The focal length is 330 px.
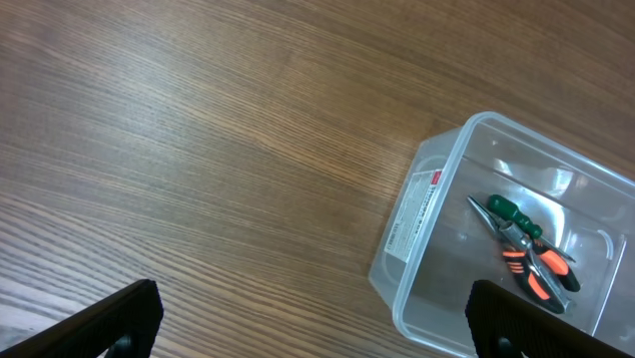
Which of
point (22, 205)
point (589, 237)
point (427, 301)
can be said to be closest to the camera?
point (22, 205)

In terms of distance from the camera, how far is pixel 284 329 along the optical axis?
12.62 inches

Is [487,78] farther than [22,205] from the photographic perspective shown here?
Yes

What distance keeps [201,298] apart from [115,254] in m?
0.088

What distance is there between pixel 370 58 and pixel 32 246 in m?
0.360

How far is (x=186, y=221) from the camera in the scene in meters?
0.305

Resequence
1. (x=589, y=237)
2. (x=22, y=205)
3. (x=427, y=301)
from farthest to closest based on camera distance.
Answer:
(x=589, y=237) > (x=427, y=301) > (x=22, y=205)

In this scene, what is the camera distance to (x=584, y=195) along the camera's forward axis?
1.243ft

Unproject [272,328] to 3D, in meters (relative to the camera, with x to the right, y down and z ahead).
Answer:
(-0.044, 0.147, 0.318)

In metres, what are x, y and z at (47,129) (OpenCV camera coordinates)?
(-0.240, -0.044, 0.285)

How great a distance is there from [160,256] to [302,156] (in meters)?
0.163

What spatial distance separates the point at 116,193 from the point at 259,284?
157 mm

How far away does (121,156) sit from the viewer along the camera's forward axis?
295 mm

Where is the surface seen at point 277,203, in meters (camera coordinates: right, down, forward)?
(-0.039, 0.024, 0.319)

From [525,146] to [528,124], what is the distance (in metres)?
0.122

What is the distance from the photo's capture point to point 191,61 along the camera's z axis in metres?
0.306

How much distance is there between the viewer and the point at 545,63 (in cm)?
37.1

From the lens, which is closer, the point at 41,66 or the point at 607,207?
the point at 41,66

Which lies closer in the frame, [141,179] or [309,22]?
[141,179]

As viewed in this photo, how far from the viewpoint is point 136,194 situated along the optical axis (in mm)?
297

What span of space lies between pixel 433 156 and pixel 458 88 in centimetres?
11.4

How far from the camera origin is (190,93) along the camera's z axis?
0.305m

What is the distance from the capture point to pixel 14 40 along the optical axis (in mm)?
281
